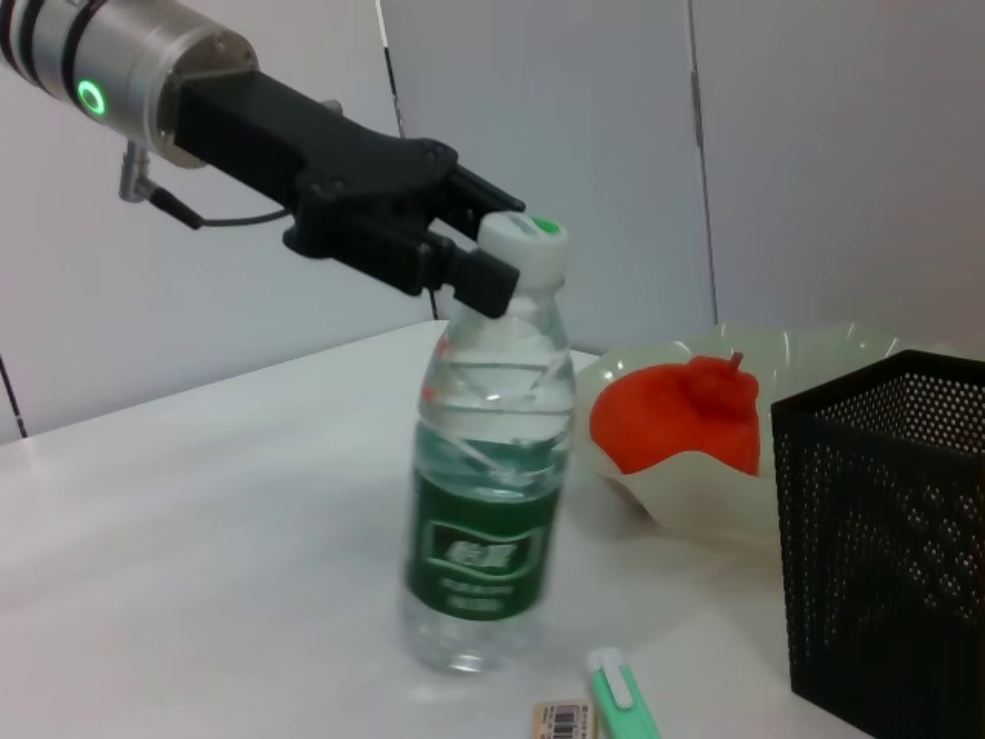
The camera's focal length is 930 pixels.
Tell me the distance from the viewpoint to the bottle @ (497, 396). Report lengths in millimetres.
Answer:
323 mm.
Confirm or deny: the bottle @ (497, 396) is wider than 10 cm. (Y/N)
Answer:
N.
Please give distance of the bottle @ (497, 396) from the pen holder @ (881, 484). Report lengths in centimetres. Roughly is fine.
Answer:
12 cm.
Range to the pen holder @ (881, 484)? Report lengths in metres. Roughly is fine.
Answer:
0.27 m.
